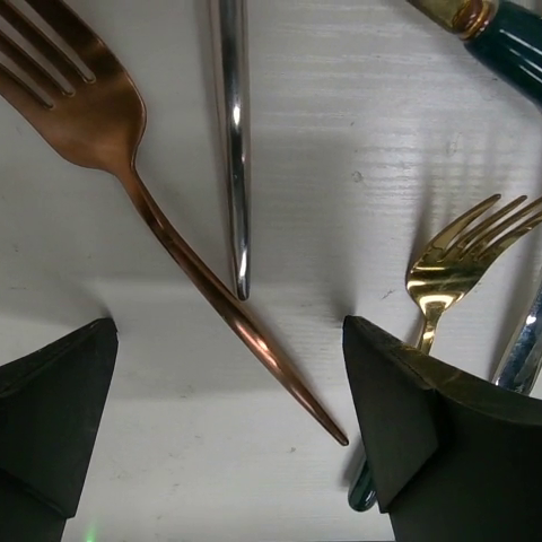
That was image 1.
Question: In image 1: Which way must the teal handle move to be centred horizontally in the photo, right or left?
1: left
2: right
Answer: 1: left

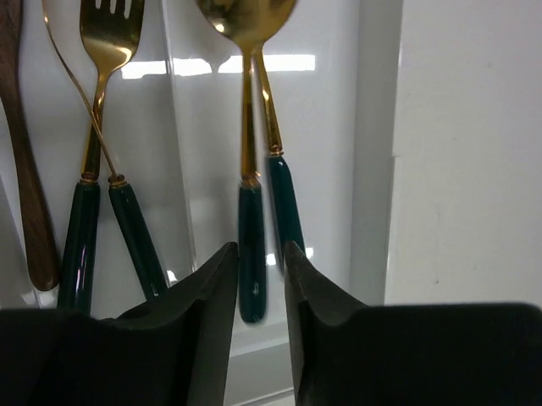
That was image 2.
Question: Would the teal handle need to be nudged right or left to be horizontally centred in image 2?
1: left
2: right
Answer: 2: right

